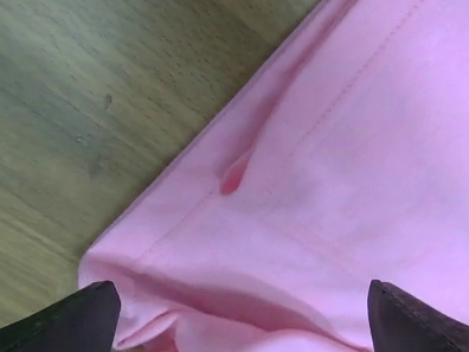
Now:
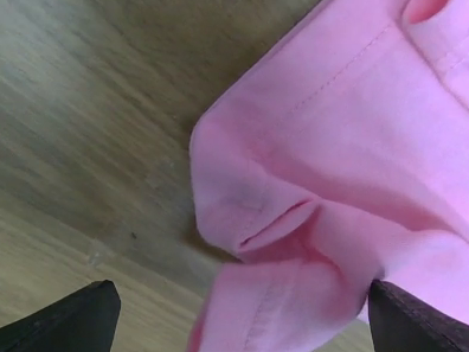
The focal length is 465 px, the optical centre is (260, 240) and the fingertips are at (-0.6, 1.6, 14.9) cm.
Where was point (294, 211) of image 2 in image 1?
[159, 319]
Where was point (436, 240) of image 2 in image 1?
[286, 338]
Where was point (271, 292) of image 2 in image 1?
out of view
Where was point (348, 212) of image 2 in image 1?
[205, 319]
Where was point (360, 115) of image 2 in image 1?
[210, 243]
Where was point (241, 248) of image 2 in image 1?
[118, 346]
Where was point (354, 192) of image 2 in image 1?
[216, 299]
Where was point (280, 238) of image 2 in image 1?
[148, 340]
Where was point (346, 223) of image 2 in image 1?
[202, 328]
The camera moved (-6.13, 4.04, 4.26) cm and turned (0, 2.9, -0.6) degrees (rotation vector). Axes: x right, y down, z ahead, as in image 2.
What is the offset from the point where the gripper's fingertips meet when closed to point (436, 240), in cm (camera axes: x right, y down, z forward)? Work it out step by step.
In image 1: (286, 338)
Lens distortion: small
With the camera's turn undone = (286, 338) rotated by (0, -2.9, 0.6) degrees = (261, 338)
Shift in x = 261 − 436 = -175 px
Pixels from centre = 261 − 260 = 1 px
Depth = (focal length × move right − pixels from centre × move ahead) / shift = (465 × (-6.13) − 1 × 4.26) / (-175) = (-2850.45 − 4.26) / (-175) = -2854.71 / (-175) = 16.3 cm
Right of the camera = (x − centre x) × depth / focal length = (436 − 260) × 16.3 / 465 = 6.2 cm
Down from the camera = (y − centre y) × depth / focal length = (240 − 240) × 16.3 / 465 = 0.0 cm
From the fingertips = (right, down, depth) − fingertips = (6.2, 0.0, 16.3) − (-0.6, 1.6, 14.9) = (6.8, -1.6, 1.4) cm
Between the fingers? no
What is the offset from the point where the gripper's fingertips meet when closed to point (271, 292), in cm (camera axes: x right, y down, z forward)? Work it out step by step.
In image 1: out of view, so can't triangulate
Depth ≈ 14.8 cm
Right of the camera = (x − centre x) × depth / focal length = (271 − 260) × 14.8 / 465 = 0.4 cm
Down from the camera = (y − centre y) × depth / focal length = (292 − 240) × 14.8 / 465 = 1.7 cm
From the fingertips = (right, down, depth) − fingertips = (0.4, 1.7, 14.8) − (-0.6, 1.6, 14.9) = (1.0, 0.1, -0.1) cm
Between the fingers? yes
